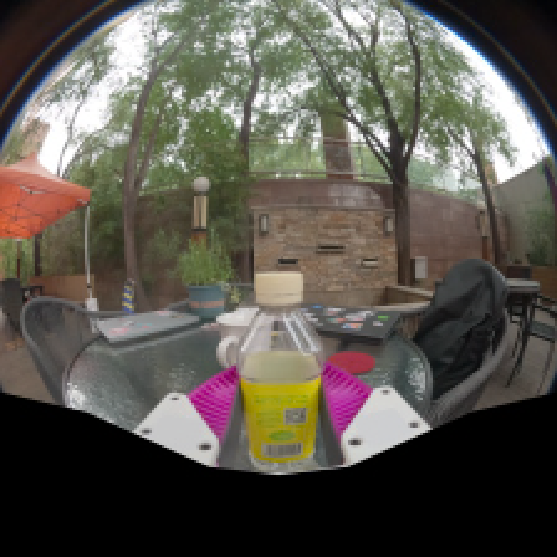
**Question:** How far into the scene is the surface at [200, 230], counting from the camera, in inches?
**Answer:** 100.9 inches

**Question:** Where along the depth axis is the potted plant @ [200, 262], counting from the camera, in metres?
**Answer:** 0.707 metres

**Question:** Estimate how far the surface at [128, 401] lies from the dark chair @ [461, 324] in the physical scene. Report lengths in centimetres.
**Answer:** 68.9 centimetres

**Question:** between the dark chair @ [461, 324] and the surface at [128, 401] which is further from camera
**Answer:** the dark chair @ [461, 324]

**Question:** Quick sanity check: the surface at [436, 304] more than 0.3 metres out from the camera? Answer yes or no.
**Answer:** yes

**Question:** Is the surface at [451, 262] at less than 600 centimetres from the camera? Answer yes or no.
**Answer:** yes

